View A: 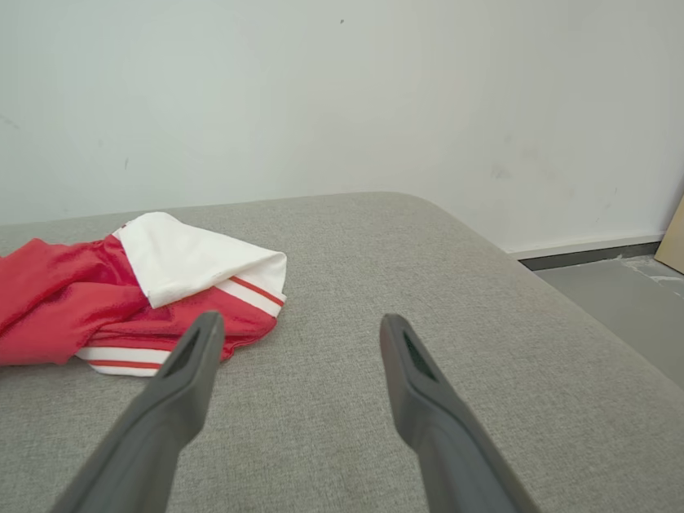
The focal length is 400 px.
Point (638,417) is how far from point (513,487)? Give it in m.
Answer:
0.235 m
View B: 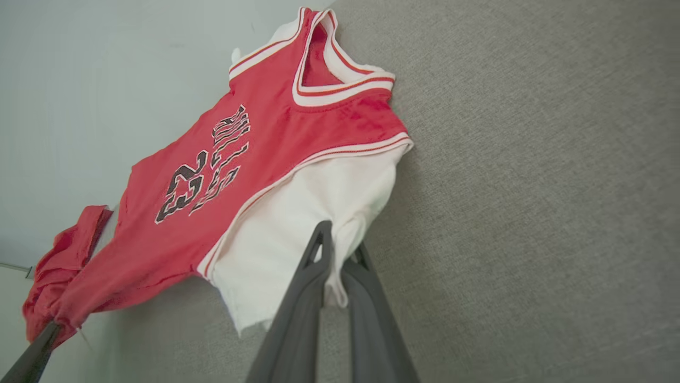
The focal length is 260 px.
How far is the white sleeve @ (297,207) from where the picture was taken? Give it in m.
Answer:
0.170 m
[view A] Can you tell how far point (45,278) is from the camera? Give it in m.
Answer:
0.221 m
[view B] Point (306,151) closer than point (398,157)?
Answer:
nope
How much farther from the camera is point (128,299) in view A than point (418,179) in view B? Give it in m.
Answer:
0.077 m
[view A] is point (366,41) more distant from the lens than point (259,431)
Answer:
yep
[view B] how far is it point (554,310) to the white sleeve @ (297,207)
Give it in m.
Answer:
0.139 m
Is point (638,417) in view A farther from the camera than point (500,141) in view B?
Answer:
yep
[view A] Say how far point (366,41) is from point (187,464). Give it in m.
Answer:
0.684 m
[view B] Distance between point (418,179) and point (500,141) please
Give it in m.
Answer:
0.049 m
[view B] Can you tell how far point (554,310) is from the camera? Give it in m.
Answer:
0.108 m
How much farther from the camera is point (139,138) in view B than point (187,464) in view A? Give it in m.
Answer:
0.556 m
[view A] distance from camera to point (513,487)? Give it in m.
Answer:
0.063 m
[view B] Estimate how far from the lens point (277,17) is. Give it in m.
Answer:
0.587 m
